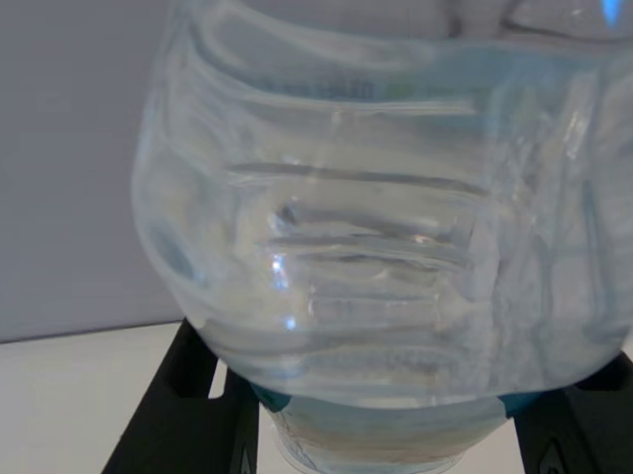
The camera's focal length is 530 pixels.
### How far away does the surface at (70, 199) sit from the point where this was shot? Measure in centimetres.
36.1cm

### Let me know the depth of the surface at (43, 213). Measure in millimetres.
367mm

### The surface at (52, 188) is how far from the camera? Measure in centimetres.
35.5cm

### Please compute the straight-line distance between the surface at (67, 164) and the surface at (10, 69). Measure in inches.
2.5in

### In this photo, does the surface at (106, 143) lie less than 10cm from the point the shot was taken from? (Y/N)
N

